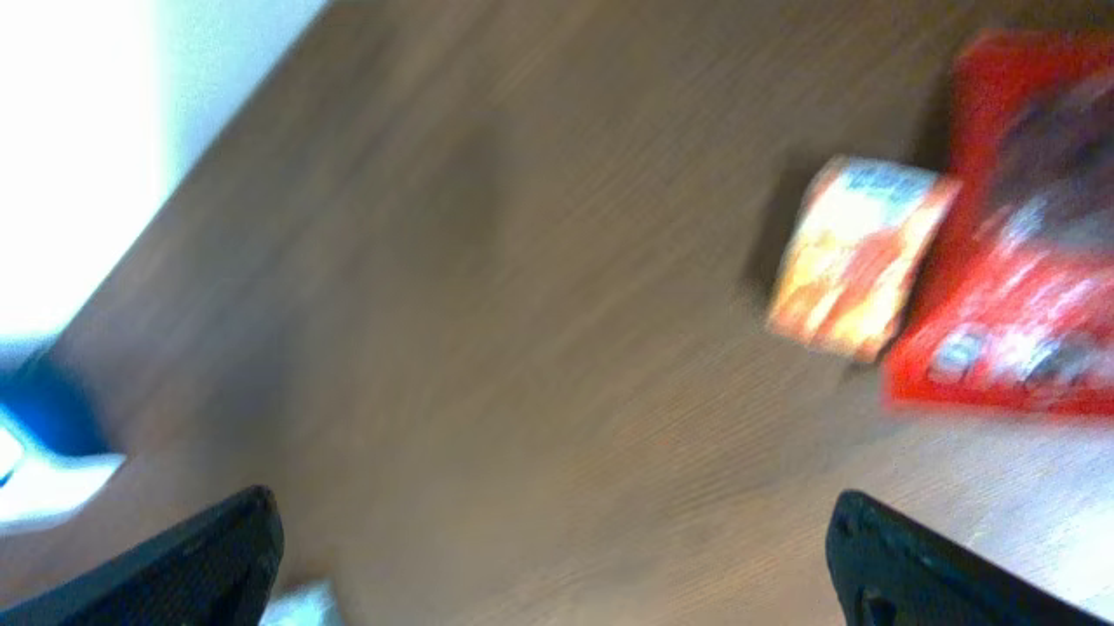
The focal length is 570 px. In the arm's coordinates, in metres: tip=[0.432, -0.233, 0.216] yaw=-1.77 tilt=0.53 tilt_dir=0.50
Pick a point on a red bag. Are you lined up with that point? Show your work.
Red bag: at (1003, 346)
Where the gripper would land: (701, 362)
Error right in the image: about 0.132 m
Error up in the image: about 0.014 m
Image right, in the arm's axes = (cos(yaw), sin(yaw)) = (cos(-1.77), sin(-1.77)) = (-0.198, -0.980)
Image up, in the arm's axes = (-sin(yaw), cos(yaw)) = (0.980, -0.198)
Move = error right * image right + error up * image up = 0.132 * (-0.198, -0.980) + 0.014 * (0.980, -0.198) = (-0.012, -0.132) m
New position = tip + move = (0.432, -0.233) + (-0.012, -0.132) = (0.420, -0.365) m
Length of the move = sqrt((-0.012)^2 + (-0.132)^2) = 0.133 m
Lined up (within 0.02 m)? 0.133 >= 0.02, so no
